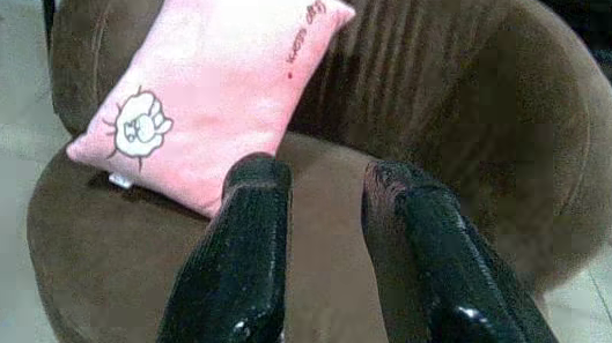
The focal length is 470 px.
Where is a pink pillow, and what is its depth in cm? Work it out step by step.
Location: (207, 95)
Edge pixels: (142, 44), (286, 125)
Span in the image = √((286 - 142)² + (125 - 44)²) = 165 px
True span ≈ 22.5 cm
Depth = focal length · true span / span in the image = 470 · 22.5 / 165 = 64.1 cm
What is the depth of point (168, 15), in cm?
64.6
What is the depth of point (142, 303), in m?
0.535
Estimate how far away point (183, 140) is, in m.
0.595
